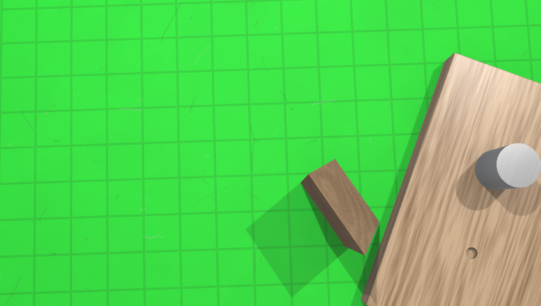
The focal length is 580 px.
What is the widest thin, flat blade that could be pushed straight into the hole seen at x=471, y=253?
8 mm

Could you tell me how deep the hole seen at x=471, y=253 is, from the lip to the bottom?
4 mm

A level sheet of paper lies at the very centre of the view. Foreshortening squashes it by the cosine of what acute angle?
6 degrees

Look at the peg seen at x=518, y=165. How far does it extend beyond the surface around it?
37 mm

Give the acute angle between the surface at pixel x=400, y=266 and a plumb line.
90 degrees

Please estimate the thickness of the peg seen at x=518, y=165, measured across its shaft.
27 mm

